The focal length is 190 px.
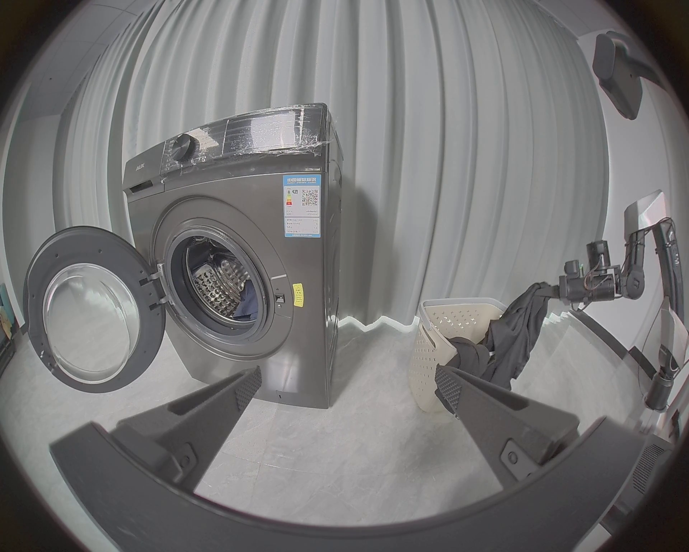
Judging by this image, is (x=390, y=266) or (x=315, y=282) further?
(x=390, y=266)

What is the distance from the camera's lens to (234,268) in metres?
0.701

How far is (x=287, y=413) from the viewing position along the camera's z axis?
551 mm

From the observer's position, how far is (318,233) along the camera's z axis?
32.6 cm

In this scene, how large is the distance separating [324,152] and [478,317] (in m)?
0.813

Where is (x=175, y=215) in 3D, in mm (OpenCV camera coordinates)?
(-398, -141, 335)

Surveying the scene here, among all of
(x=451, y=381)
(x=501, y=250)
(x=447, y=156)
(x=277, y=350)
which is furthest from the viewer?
(x=501, y=250)

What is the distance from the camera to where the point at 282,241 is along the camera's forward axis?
0.336m

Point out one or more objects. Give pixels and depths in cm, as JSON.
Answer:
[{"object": "drum", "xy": [219, 279], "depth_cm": 68.9}, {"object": "bluish cloth", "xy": [248, 304], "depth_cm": 56.6}]

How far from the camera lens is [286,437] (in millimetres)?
468

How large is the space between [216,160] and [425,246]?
84.4 cm

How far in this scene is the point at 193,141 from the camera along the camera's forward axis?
25.6 centimetres

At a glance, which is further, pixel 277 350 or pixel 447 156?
pixel 447 156

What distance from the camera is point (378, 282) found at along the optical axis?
0.935 m

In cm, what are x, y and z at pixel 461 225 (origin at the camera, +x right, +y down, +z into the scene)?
(56.2, -23.5, 78.8)

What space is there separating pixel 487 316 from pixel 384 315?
572 mm

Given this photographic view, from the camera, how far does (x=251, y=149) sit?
26.1cm

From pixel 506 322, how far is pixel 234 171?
751mm
